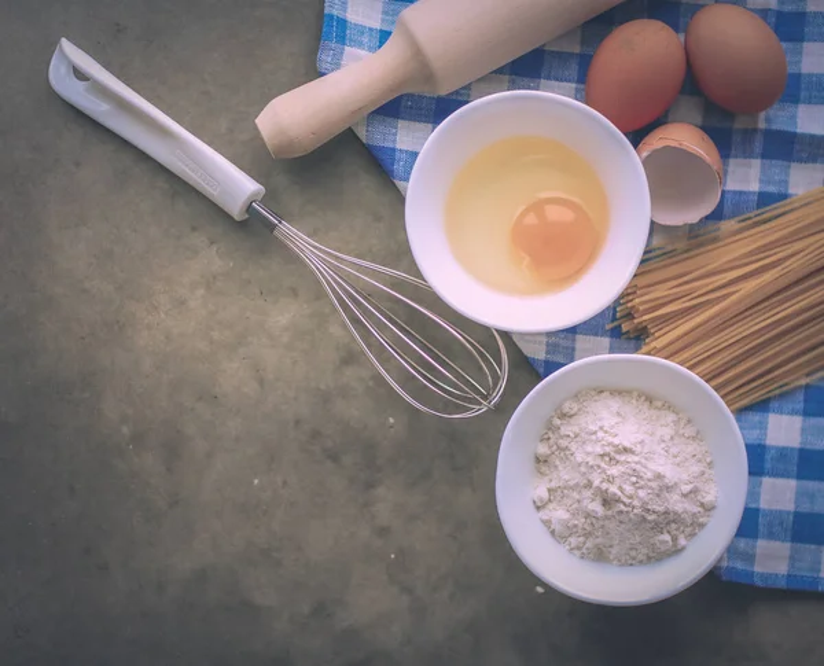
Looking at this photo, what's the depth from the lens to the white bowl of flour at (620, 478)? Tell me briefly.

Somewhere near 58.3 cm.

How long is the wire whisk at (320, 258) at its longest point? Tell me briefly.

Roughly 28.8 cm at its longest.

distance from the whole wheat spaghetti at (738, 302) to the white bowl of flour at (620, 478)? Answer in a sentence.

My estimate is 11.0 cm.

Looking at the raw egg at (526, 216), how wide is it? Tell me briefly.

Looks like 8.1 cm.

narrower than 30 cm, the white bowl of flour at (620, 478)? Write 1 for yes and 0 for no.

1

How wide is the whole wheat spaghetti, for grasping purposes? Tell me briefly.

Around 8.8 cm, I'd say.

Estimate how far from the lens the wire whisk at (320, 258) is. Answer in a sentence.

I'd estimate 65.7 cm.

